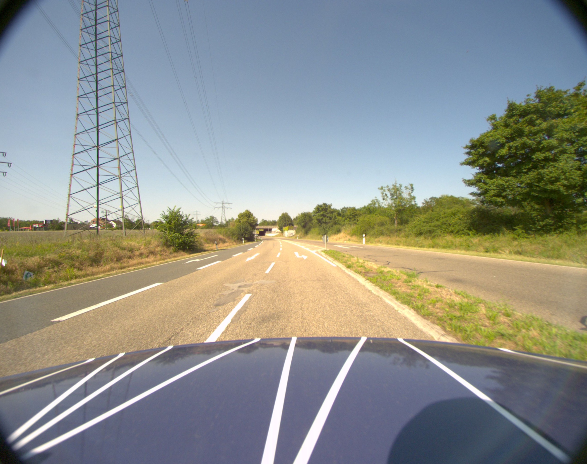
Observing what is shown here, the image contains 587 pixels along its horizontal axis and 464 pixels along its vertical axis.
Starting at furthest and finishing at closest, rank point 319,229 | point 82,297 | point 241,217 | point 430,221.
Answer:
point 241,217 > point 319,229 > point 430,221 > point 82,297

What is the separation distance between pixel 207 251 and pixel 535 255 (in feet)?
85.6

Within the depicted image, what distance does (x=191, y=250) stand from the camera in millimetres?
21275

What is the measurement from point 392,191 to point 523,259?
1442cm

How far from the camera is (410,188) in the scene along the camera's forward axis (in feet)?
72.1

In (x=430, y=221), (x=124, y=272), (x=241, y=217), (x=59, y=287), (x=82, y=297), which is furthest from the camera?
(x=241, y=217)

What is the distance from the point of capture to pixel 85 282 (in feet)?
27.5

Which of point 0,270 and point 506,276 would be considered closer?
point 506,276

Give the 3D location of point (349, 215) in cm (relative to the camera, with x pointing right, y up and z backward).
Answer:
(1813, 607, -6774)

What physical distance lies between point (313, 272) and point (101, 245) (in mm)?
13876

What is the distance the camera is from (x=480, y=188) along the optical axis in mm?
12730

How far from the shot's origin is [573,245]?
994 cm

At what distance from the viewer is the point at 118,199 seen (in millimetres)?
27971

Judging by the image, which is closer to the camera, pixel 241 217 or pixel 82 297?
pixel 82 297

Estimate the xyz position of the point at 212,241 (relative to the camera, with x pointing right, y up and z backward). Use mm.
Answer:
(-12440, -1128, -31283)

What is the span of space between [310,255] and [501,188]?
476 inches

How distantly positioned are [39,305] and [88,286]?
7.17ft

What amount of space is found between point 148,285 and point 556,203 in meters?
19.9

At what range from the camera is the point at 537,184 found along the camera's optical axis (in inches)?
414

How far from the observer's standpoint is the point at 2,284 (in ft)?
25.7

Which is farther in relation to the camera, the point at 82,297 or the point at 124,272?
the point at 124,272

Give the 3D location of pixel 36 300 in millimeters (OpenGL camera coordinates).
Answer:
(-7865, -2011, -6278)

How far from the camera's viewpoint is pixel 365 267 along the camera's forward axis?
8.98 m
